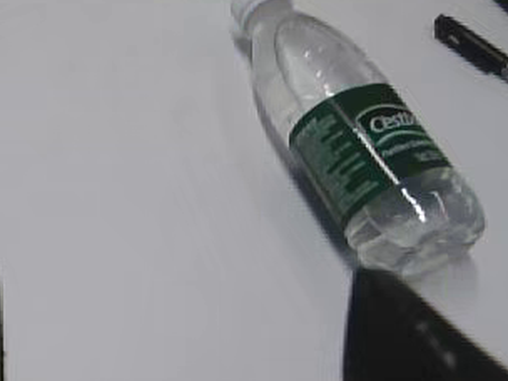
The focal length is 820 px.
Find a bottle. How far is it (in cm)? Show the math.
Position in the image: (405, 208)
Endpoints: (296, 157), (395, 92)
Size in the image = √((395 - 296)² + (157 - 92)²) = 118 px
True size ≈ 5.6 cm
Depth = focal length · true size / size in the image = 820 · 5.6 / 118 = 38.9 cm
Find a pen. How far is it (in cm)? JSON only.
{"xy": [475, 49], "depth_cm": 46.9}
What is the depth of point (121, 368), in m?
0.352
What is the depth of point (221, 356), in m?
0.358
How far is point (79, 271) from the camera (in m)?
0.380
